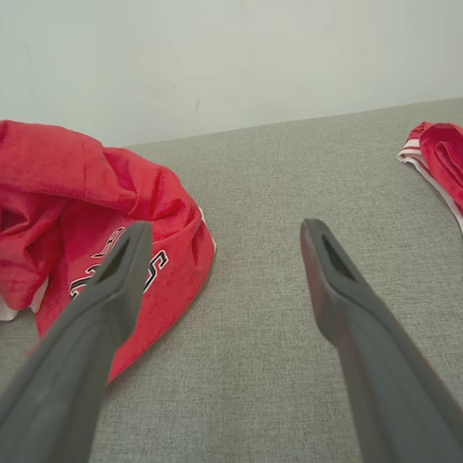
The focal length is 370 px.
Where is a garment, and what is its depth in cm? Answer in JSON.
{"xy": [36, 194], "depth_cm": 23.3}
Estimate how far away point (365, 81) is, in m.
0.602
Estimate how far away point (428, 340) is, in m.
0.193
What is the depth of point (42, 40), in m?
0.601
